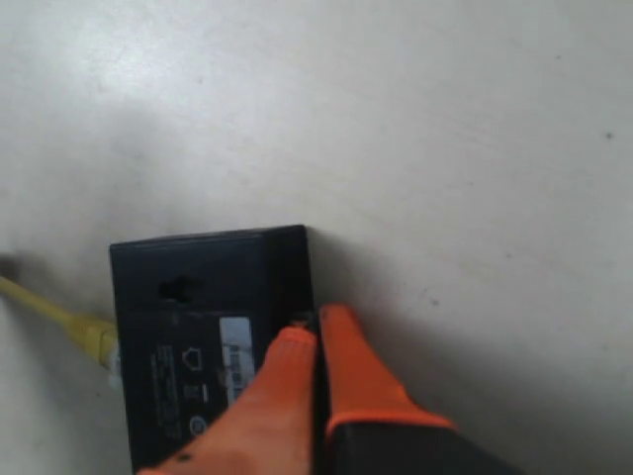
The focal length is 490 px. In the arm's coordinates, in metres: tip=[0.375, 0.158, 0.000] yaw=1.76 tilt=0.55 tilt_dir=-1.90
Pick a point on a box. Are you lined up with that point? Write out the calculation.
Box: pixel (198, 328)
Where the gripper would land: (359, 325)
Offset right in the picture ≈ -0.024 m
Offset up in the picture ≈ 0.008 m
Picture right, in the arm's axes = (cos(yaw), sin(yaw)) = (cos(1.76), sin(1.76)) = (-0.188, 0.982)
Picture up, in the arm's axes = (-sin(yaw), cos(yaw)) = (-0.982, -0.188)
Move = offset right × picture right + offset up × picture up = -0.024 × (-0.188, 0.982) + 0.008 × (-0.982, -0.188) = (-0.003, -0.025) m
New position = tip + move = (0.375, 0.158) + (-0.003, -0.025) = (0.372, 0.133) m
Length of the move = √((-0.003)² + (-0.025)²) = 0.025 m
Lined up (within 0.02 m)? 0.025 ≥ 0.02, so no
